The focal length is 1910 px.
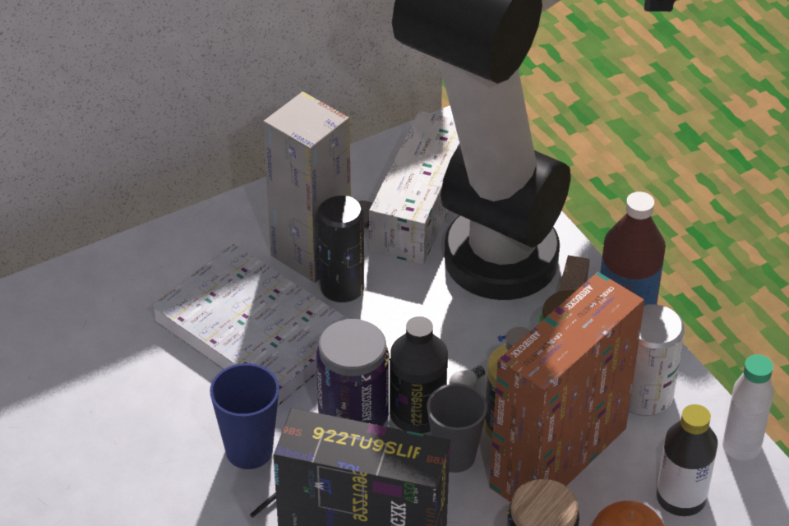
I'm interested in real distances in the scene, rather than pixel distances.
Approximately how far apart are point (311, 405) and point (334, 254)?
18.1 centimetres

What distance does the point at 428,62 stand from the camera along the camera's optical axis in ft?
8.407

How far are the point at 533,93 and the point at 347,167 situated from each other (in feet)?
4.885

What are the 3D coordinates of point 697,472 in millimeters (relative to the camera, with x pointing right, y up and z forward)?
(319, -221, 2015)

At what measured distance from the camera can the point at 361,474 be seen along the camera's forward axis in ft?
6.044

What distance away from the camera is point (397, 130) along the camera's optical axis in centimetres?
250.2

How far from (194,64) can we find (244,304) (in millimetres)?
316

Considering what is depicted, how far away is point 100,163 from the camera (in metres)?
2.370

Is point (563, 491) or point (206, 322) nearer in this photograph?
point (563, 491)

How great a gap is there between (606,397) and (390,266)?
0.385 m

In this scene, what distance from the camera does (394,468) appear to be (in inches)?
72.59

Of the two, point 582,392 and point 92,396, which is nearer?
point 582,392

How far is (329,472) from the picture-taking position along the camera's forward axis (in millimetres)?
1853

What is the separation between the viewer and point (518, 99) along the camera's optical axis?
2054mm

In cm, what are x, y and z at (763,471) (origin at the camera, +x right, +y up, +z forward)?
(40.8, -23.0, 211.2)

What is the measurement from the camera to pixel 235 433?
2.056 meters

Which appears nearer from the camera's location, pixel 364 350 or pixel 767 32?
pixel 364 350

